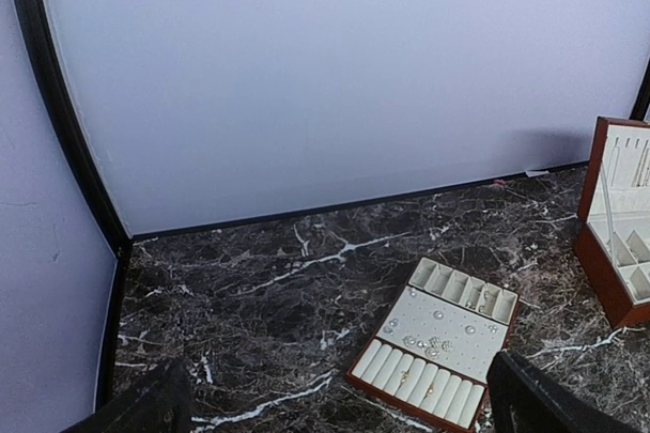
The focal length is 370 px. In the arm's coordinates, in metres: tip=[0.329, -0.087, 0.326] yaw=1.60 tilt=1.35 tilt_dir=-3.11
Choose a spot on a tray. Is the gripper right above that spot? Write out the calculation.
Tray: pixel (399, 402)
Going straight down, the gripper lands: below the image
Gap right in the image ≈ 0.069 m
Gap up in the image ≈ 0.096 m
Image right, in the arm's axes = (cos(yaw), sin(yaw)) = (cos(1.60), sin(1.60)) = (-0.029, 1.000)
Image up, in the arm's axes = (-sin(yaw), cos(yaw)) = (-1.000, -0.029)
Move = gap right * image right + gap up * image up = 0.069 * (-0.029, 1.000) + 0.096 * (-1.000, -0.029) = (-0.098, 0.066) m
Goal = tip + move = (0.329, -0.087) + (-0.098, 0.066) = (0.231, -0.021) m
Distance to move = sqrt((-0.098)^2 + 0.066^2) = 0.118 m
Lined up (within 0.02 m)? 0.118 >= 0.02, so no
